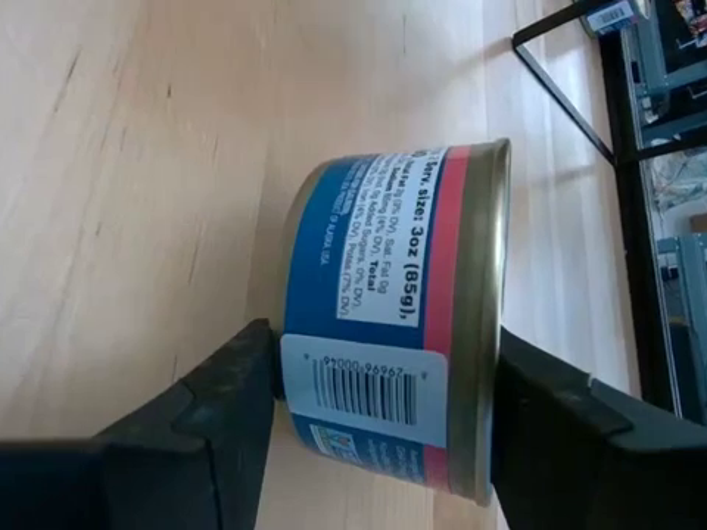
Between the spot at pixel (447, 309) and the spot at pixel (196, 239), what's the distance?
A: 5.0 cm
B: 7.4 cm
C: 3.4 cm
B
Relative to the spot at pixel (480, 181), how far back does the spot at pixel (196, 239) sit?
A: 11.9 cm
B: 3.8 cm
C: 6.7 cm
B
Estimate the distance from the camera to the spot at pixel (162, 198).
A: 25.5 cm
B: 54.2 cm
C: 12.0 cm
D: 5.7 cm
C
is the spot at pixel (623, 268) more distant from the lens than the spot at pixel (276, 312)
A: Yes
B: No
A
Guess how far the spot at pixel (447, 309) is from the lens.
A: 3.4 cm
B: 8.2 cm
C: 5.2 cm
B
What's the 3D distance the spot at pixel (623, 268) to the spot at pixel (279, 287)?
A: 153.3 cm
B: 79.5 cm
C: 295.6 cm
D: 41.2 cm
D
